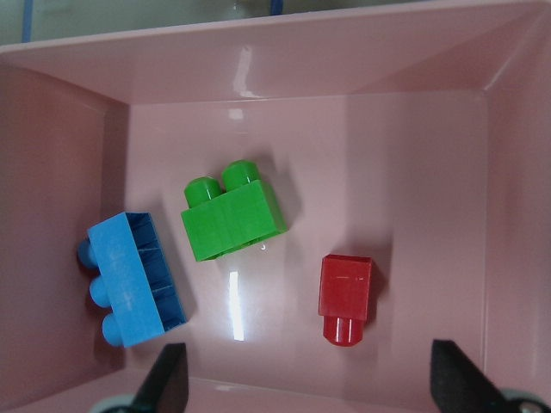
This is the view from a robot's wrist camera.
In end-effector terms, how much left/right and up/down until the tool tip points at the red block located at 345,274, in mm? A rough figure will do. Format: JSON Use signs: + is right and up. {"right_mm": 32, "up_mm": 3}
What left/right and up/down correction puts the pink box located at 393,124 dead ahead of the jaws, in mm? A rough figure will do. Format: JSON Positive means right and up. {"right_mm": 70, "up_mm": 102}
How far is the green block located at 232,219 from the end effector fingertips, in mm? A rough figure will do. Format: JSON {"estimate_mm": 133}
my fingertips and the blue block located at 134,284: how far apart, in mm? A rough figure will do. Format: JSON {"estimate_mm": 179}
